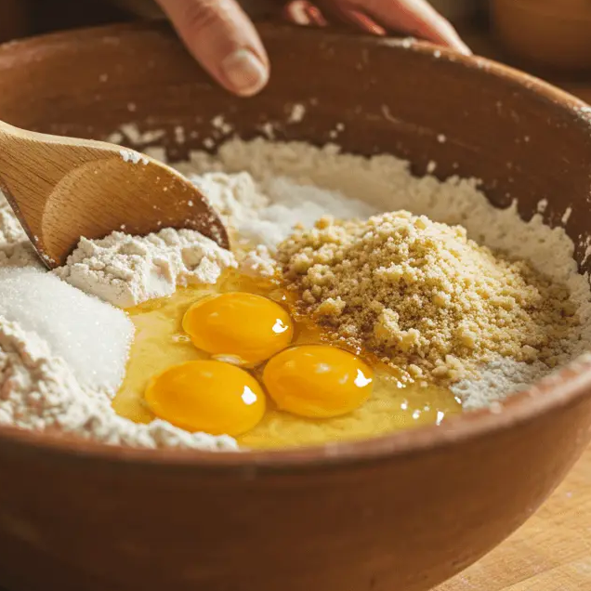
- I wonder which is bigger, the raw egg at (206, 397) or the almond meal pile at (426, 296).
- the almond meal pile
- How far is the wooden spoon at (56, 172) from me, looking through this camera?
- 74.1 centimeters
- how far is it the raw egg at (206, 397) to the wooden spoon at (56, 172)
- 12.3 centimeters
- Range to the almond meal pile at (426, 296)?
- 71.3 centimeters
